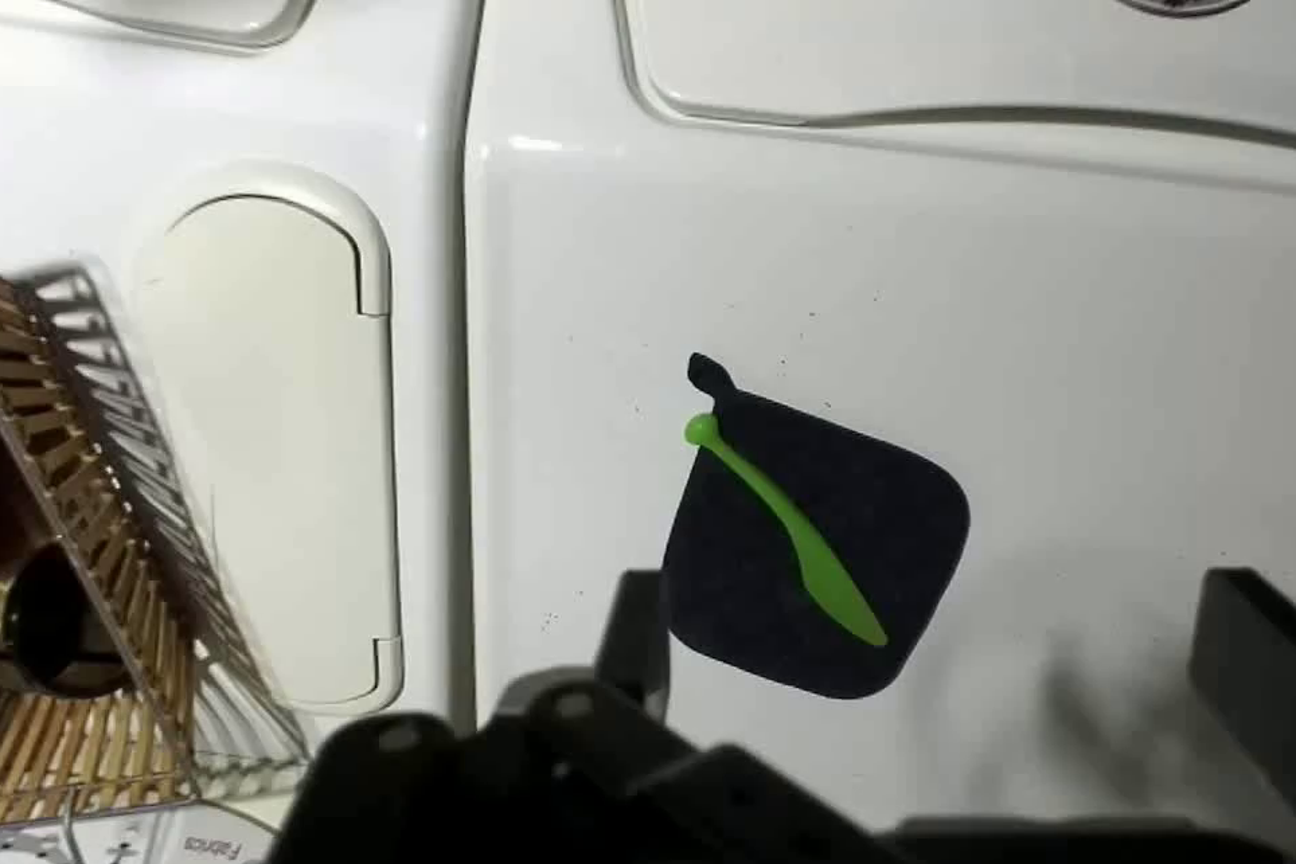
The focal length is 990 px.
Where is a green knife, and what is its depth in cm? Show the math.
Position in the image: (827, 578)
Endpoints: (697, 415), (878, 645)
Apparent size = √((878 − 697)² + (645 − 415)²) = 293 px
True size ≈ 17.8 cm
Depth = focal length × true size / apparent size = 990 × 17.8 / 293 = 60.1 cm
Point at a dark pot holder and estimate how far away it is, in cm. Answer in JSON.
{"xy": [745, 606], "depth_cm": 58.8}
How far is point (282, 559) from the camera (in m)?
0.596
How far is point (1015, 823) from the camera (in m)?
0.653
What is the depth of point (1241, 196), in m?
0.489
